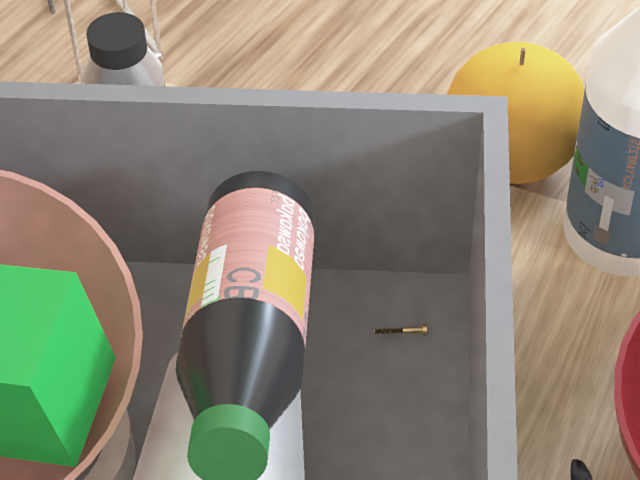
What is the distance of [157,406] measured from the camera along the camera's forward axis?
0.634 metres

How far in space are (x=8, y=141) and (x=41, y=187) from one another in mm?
75

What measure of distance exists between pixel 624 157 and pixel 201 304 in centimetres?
23.1

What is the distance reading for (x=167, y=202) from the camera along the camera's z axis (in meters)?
0.727

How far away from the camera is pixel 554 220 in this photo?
78.2 cm

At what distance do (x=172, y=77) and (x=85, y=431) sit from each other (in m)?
0.328

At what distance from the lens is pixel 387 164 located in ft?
2.284

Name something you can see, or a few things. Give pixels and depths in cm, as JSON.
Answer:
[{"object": "bolt", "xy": [404, 330], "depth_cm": 72.7}]

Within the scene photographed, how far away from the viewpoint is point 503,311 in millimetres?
591

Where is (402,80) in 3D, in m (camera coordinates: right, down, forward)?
(0.049, -0.094, 0.858)

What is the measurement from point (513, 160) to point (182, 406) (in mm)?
241

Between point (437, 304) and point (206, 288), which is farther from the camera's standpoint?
point (437, 304)

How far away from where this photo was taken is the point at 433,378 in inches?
28.04

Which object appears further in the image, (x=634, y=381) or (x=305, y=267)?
(x=634, y=381)

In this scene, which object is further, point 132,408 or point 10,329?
point 132,408

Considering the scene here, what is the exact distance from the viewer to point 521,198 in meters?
0.793

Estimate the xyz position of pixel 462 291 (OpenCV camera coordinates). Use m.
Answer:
(0.073, 0.026, 0.747)

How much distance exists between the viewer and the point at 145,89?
0.681 m
